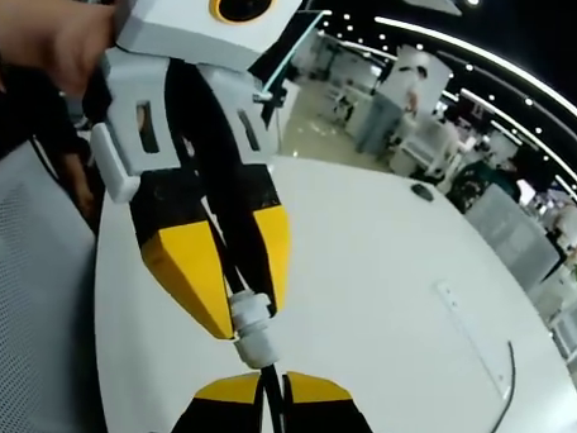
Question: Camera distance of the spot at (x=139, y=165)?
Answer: 82 millimetres

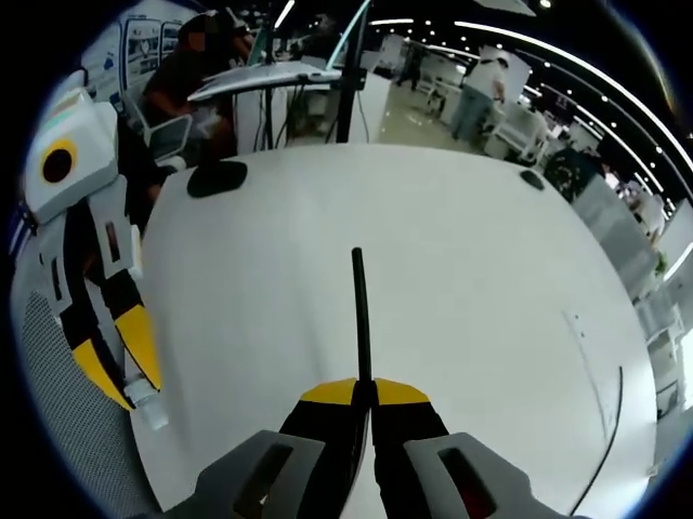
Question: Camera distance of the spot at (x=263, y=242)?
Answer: 239 millimetres

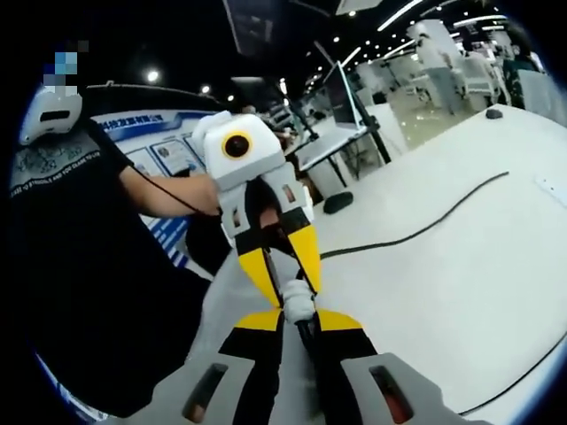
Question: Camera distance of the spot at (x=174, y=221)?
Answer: 1410 millimetres

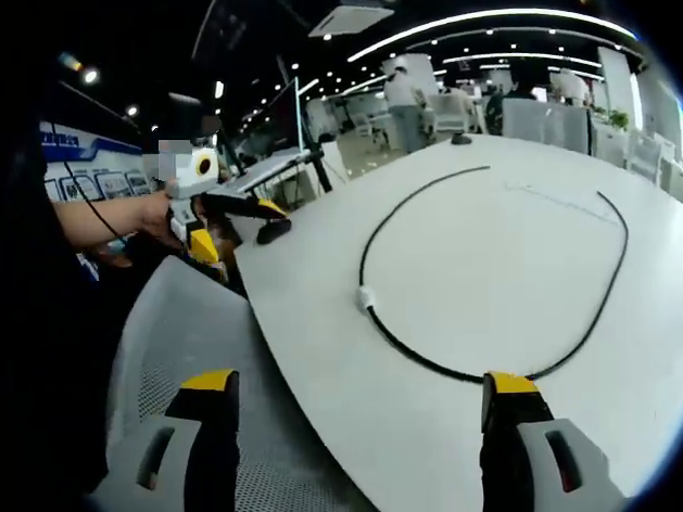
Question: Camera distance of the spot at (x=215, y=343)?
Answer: 265 millimetres

